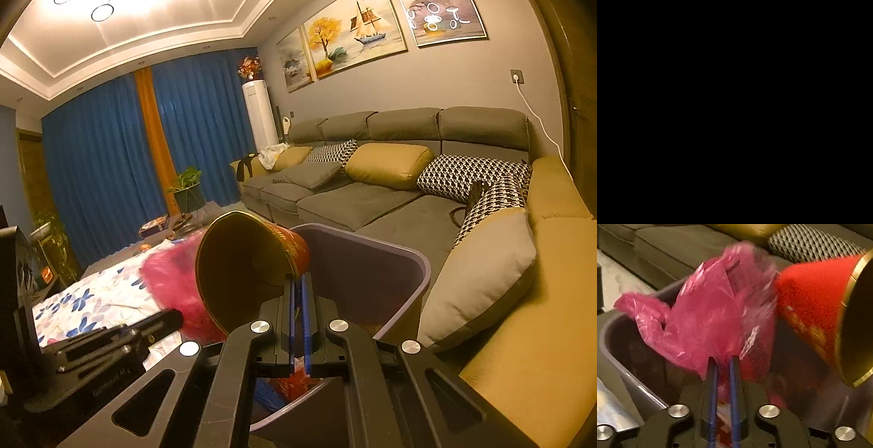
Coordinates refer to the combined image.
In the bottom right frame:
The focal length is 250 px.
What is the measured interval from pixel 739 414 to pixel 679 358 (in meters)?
0.056

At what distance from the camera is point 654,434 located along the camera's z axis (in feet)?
0.224

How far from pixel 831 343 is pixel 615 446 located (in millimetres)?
104

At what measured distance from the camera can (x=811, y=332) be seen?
0.128 metres

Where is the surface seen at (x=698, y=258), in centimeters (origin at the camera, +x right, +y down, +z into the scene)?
(-17.6, -36.8, 112.6)

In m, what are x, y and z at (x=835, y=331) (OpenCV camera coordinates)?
(0.049, -0.001, 0.112)

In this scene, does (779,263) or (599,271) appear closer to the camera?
(599,271)

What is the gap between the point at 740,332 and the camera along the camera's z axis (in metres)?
0.124

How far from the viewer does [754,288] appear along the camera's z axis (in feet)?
0.424

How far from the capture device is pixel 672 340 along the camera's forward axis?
130 mm

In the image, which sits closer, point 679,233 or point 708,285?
point 708,285

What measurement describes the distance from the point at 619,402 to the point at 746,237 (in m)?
1.363

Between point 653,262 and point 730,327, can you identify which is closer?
point 730,327

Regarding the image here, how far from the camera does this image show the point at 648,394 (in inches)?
6.04

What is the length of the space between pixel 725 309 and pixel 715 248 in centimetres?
119.7

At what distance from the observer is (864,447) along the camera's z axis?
6.4cm

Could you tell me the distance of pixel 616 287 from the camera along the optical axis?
1.391 m
